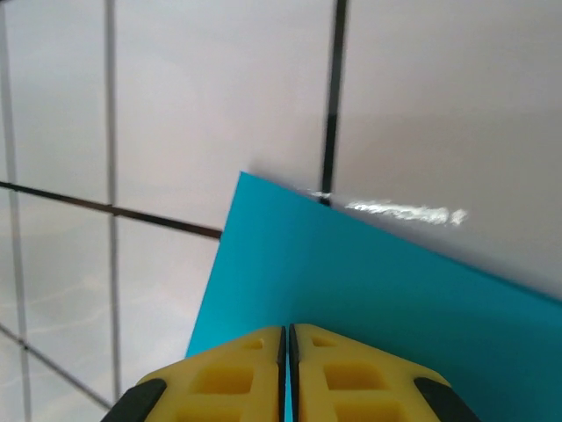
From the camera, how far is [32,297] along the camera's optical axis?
0.204 metres

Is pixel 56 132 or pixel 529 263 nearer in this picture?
pixel 529 263

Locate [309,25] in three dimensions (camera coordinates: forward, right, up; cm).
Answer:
(9.2, 0.8, 5.1)

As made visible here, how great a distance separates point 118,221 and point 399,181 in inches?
4.63

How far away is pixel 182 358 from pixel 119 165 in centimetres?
8.2

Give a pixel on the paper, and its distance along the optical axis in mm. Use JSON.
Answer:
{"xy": [351, 272], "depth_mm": 87}

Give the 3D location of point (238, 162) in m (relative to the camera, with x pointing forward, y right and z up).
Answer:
(0.110, -0.013, 0.017)

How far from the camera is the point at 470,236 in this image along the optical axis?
3.04 inches

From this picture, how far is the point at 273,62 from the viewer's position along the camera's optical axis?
0.099 meters

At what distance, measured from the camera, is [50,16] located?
15.9cm

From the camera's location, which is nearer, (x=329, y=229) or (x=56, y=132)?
(x=329, y=229)

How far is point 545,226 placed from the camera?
0.228 ft

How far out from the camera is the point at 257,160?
10.6cm

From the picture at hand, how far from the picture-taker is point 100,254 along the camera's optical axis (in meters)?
0.159

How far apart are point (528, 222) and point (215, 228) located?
87 millimetres

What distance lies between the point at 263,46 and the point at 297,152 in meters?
0.033

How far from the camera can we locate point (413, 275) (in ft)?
0.262

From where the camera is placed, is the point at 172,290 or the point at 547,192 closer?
the point at 547,192
